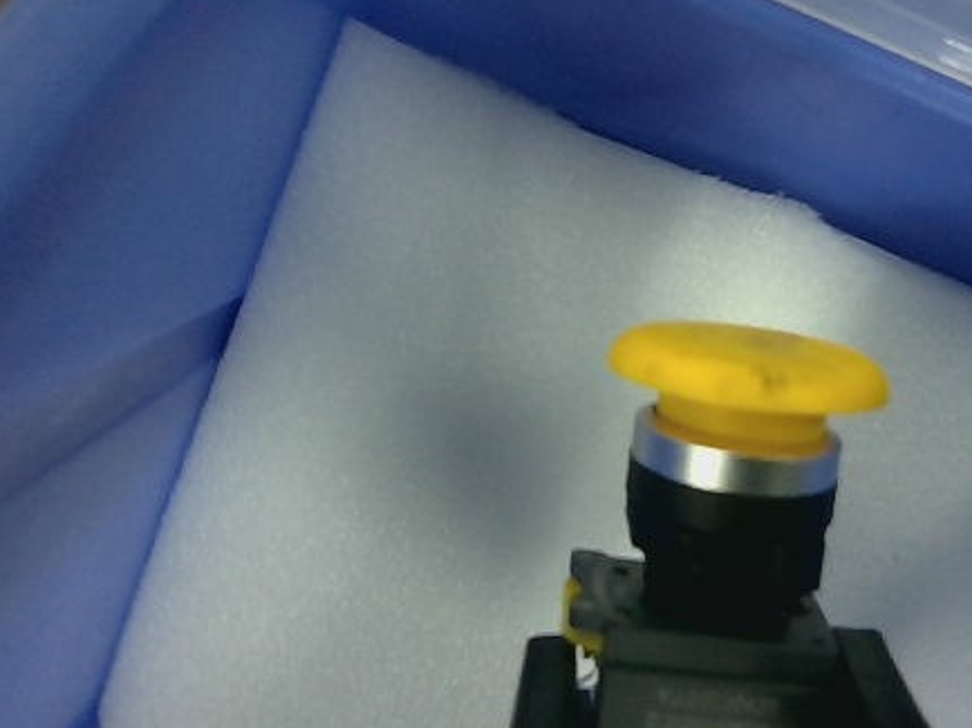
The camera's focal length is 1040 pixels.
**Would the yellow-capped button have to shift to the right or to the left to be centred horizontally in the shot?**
left

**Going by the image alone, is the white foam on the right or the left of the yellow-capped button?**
left

